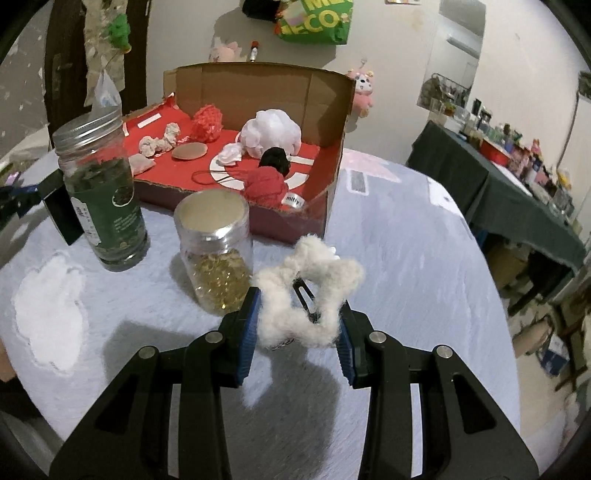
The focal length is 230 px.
| lens-to-cardboard box located at (259, 92) distance (centimeters) | 34.3 |
| which farther the surface at (394, 84) vs the surface at (284, 414) | surface at (394, 84) |
| viewer distance to the surface at (123, 217) (centimeters) | 13.6 |
| the surface at (251, 322) range from camera (centimeters) | 8.9 |
| distance camera to the surface at (329, 212) (centimeters) | 17.5 |
| deeper of the surface at (262, 184) and the surface at (416, 69) | surface at (416, 69) |
| true distance the cardboard box located at (259, 92) to the surface at (251, 322) (centimeters) | 38.7 |
